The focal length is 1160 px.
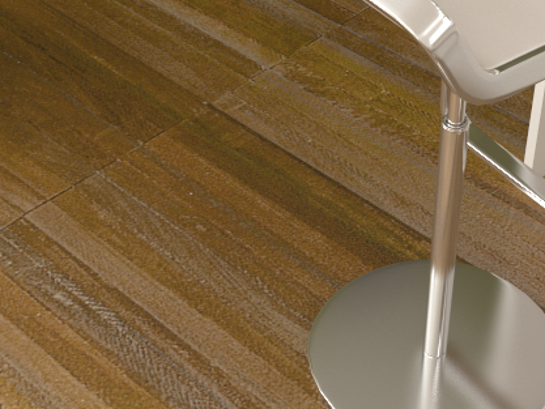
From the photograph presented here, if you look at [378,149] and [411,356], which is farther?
[378,149]

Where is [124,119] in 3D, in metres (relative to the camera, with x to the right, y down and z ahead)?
(-0.30, -0.17, 2.41)

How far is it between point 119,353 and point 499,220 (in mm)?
741

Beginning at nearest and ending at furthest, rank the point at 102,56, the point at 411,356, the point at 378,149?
the point at 411,356, the point at 378,149, the point at 102,56

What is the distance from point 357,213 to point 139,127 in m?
0.51

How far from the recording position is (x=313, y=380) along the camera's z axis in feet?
6.16

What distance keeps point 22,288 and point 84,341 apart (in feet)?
0.58

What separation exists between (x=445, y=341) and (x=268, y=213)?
1.54ft

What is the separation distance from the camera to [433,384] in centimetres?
185

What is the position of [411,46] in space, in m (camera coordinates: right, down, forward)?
(0.31, -0.35, 2.57)

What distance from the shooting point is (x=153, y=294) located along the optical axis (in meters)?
2.04

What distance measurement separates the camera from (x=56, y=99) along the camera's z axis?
8.09 feet

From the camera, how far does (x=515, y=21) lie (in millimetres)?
1309

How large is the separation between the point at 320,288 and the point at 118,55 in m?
0.84

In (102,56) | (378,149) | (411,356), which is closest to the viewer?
(411,356)

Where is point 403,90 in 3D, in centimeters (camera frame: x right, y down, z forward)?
(28, -24, 245)

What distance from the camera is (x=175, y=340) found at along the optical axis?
6.42ft

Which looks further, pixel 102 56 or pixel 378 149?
pixel 102 56

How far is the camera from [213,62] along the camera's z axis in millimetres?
2548

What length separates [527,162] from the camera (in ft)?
7.23

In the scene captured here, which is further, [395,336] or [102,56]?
[102,56]

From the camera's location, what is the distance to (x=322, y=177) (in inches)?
88.7

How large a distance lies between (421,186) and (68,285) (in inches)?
27.1
